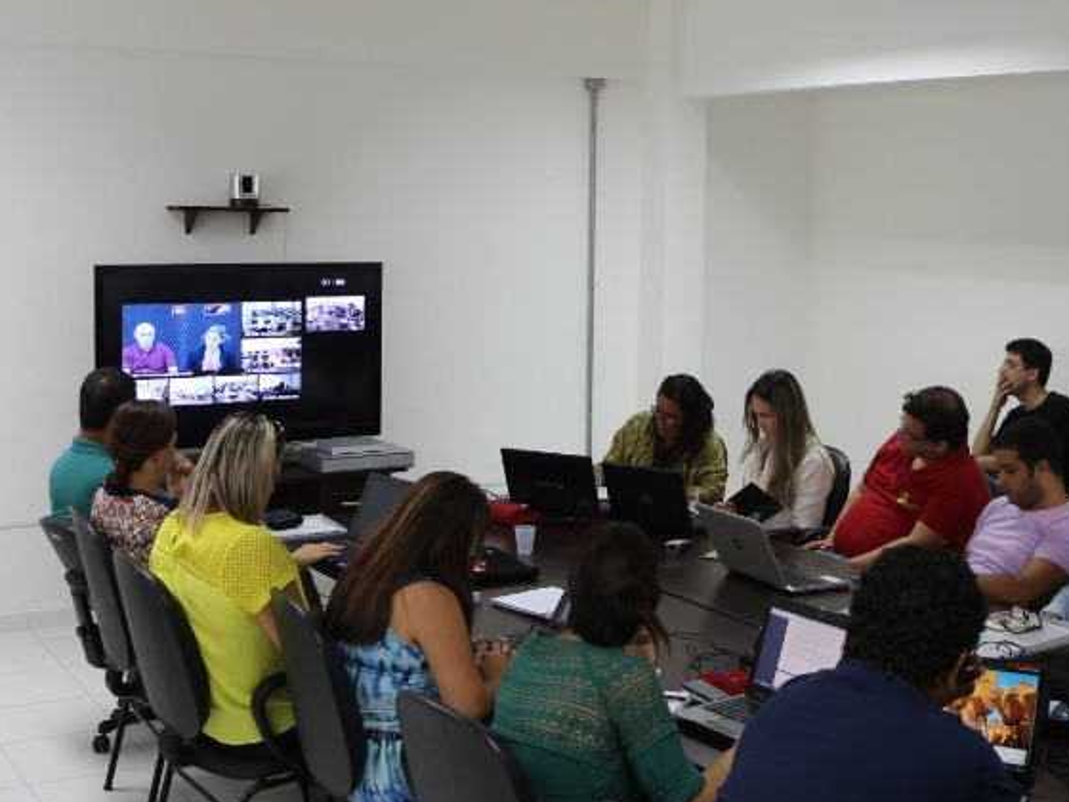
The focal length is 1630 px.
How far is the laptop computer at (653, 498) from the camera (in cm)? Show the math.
Opposite edges: (607, 502), (689, 502)
True size: about 28.0 cm
Apparent size = 689 - 607 = 82 px
Depth = focal length * true size / apparent size = 1630 * 28.0 / 82 = 556.6 cm
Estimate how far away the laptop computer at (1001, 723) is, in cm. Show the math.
Opposite edges: (1023, 667), (1023, 789)
True size: about 24.4 cm
Apparent size = 789 - 667 = 122 px
Depth = focal length * true size / apparent size = 1630 * 24.4 / 122 = 326.0 cm
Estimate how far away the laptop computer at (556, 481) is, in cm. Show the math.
Opposite edges: (506, 485), (597, 485)
True size: about 32.5 cm
Apparent size = 597 - 506 = 91 px
Depth = focal length * true size / apparent size = 1630 * 32.5 / 91 = 582.1 cm
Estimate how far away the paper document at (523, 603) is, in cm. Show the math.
Opposite edges: (490, 603), (564, 603)
True size: about 21.0 cm
Apparent size = 564 - 490 = 74 px
Depth = focal length * true size / apparent size = 1630 * 21.0 / 74 = 462.6 cm
